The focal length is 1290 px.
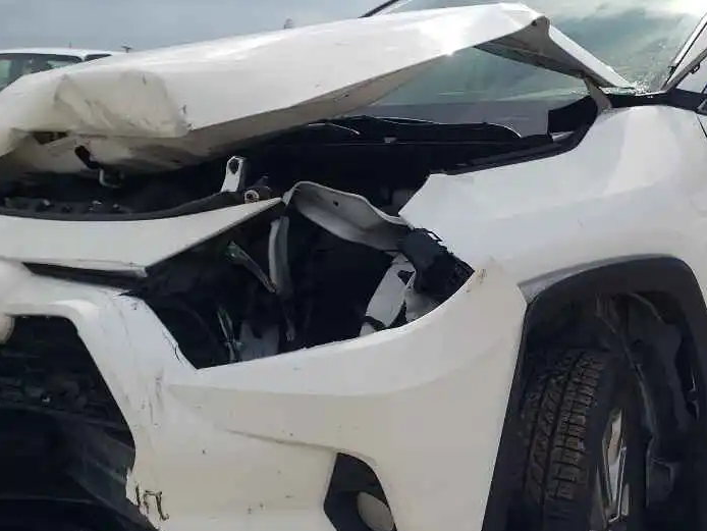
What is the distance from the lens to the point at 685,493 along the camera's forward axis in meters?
2.97

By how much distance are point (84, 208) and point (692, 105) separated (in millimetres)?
1416

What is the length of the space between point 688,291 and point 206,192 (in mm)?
1067

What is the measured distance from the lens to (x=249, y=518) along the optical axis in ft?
7.35

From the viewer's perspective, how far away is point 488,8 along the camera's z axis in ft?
9.66

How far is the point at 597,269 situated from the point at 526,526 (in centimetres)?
53

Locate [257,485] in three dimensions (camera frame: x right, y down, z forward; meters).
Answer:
(-0.17, 0.38, 2.23)

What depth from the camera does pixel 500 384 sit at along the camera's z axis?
234 centimetres

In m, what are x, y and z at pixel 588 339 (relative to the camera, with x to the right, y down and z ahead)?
(0.50, 0.16, 2.70)

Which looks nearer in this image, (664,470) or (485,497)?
(485,497)

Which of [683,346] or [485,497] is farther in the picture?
[683,346]

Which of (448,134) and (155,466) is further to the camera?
(448,134)

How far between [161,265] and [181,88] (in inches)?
15.0

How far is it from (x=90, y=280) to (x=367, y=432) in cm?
63

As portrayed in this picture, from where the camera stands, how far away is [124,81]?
2600 mm

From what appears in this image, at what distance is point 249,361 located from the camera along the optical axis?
2279mm

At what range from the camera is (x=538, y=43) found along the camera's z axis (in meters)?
2.89

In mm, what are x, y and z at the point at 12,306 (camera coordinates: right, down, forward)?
(-633, 78, 2447)

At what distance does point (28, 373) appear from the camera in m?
2.53

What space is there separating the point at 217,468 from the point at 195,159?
0.78 m

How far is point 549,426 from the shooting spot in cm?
249
